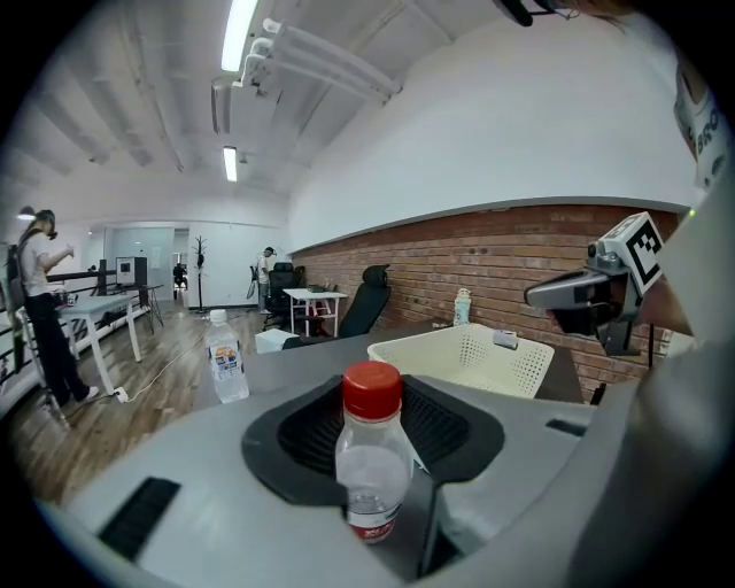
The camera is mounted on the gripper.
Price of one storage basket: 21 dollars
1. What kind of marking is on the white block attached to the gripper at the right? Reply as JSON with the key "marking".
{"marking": "black and white square marker pattern"}
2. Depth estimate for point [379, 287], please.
Around 1276mm.
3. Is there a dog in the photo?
No, there isn't.
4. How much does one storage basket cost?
One storage basket costs 21 dollars.
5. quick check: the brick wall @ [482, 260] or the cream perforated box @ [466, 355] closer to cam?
The cream perforated box.
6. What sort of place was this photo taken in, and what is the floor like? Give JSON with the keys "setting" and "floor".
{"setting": "indoor workspace", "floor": "wood-look planks"}
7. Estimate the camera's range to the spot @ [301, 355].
Around 535mm.
